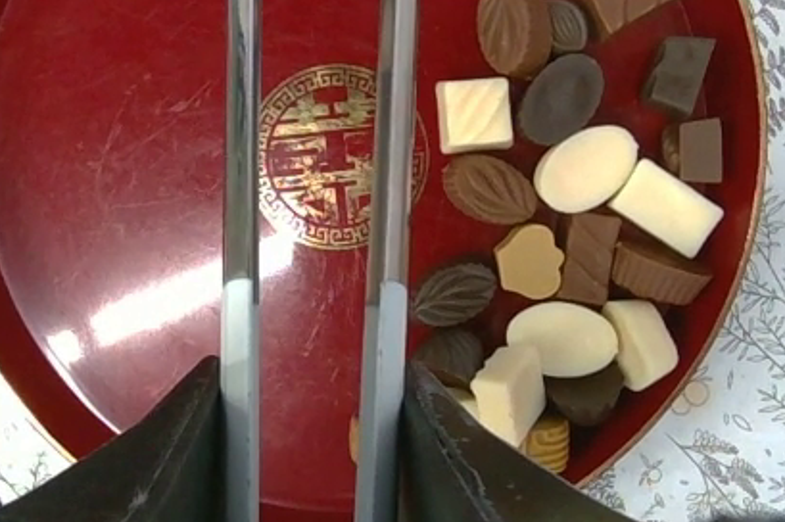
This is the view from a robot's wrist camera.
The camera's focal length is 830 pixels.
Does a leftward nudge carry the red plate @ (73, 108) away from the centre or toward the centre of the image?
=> away from the centre
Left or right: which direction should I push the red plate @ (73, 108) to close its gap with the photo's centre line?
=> right
